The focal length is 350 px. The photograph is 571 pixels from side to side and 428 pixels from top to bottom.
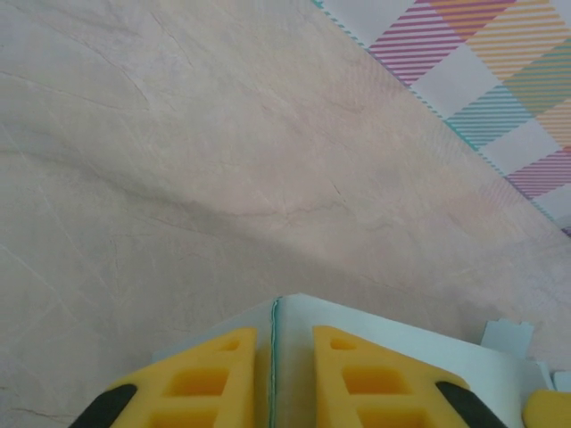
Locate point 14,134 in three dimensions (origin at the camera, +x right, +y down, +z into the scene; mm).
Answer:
(-128, -39, 167)

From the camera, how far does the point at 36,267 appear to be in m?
0.151

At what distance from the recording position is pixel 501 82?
49.1cm

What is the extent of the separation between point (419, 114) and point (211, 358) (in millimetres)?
479

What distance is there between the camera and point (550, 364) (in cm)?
40.3

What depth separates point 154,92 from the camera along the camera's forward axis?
227 mm

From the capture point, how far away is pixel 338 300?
0.248 meters

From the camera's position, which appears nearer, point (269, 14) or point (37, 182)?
point (37, 182)

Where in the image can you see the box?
(401, 347)

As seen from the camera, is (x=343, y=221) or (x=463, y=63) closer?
(x=343, y=221)

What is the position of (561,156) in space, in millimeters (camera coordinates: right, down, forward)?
(462, -97, 570)

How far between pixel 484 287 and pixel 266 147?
0.295 metres

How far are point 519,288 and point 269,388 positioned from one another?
47.2cm

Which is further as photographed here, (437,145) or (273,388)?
(437,145)

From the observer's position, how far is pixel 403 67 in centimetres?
49.9

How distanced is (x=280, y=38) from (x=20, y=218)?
283 millimetres

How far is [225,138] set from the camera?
24.7 cm

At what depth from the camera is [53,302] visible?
0.491 feet
